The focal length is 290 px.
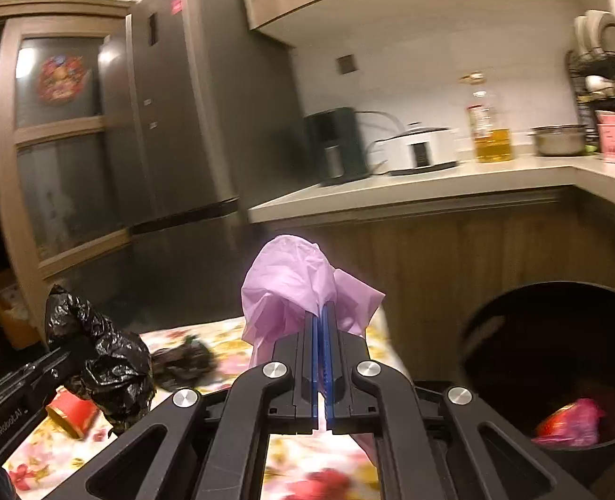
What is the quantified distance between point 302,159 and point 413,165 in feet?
1.87

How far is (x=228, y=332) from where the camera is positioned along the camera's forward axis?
51.3 centimetres

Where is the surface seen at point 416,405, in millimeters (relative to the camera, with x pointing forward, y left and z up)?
(63, -28, -40)

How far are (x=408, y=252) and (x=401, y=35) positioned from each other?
1.02 m

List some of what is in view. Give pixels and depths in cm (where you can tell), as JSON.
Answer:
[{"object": "dish rack", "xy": [612, 70]}, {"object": "crumpled pink plastic bag", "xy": [292, 287], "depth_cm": 11.9}, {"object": "air fryer", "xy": [337, 143], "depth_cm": 109.8}, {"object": "oil bottle", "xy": [490, 127], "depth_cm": 82.8}, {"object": "bin", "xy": [565, 358]}, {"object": "white cooker", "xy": [424, 148], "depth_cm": 88.5}]

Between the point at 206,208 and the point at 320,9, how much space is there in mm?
909

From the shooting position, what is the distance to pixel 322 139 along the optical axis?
1114 millimetres

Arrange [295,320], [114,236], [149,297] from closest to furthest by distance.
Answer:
[295,320], [114,236], [149,297]

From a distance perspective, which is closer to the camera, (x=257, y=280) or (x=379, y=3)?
(x=257, y=280)

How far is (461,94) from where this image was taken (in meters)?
1.00

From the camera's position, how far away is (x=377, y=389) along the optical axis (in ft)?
0.24

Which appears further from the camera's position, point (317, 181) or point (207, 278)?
point (317, 181)

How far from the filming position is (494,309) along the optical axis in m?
0.27

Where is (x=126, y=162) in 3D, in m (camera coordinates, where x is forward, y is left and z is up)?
(1.052, 0.792, 0.374)

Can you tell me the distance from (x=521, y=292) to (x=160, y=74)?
3.817ft

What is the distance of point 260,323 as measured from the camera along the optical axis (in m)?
0.12

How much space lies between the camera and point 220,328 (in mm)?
531

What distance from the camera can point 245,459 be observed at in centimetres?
5.0
